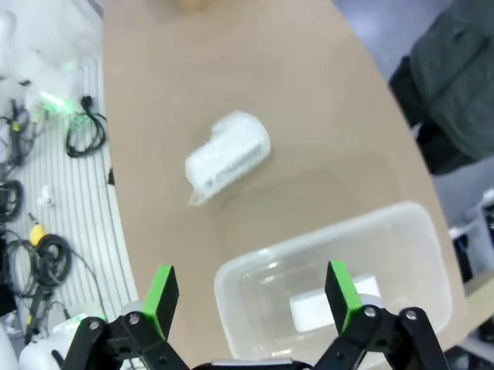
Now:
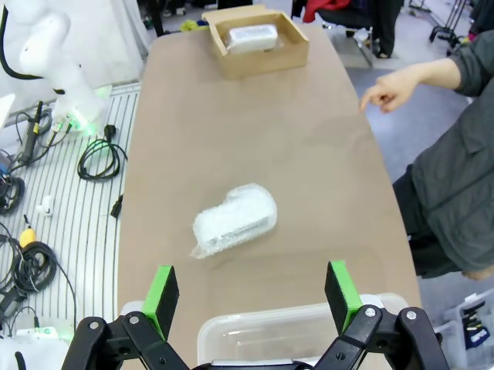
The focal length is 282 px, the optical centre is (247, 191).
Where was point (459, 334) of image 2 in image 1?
[484, 234]
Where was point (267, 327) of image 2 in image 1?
[285, 259]
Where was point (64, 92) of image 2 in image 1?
[30, 82]
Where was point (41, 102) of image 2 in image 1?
[13, 100]
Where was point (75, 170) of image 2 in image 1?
[64, 152]
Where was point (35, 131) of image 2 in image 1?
[16, 130]
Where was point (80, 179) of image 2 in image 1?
[71, 158]
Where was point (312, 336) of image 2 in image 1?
[334, 259]
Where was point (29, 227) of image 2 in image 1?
[36, 223]
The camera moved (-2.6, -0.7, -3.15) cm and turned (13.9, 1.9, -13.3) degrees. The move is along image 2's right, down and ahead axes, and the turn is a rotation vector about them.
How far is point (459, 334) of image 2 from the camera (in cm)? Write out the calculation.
Same point in image 1: (484, 234)
Lens distortion: too large to triangulate
Depth ~ 107.6 cm
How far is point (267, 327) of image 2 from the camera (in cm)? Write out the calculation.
Same point in image 1: (285, 259)
Lens distortion: too large to triangulate
Depth ~ 46.2 cm
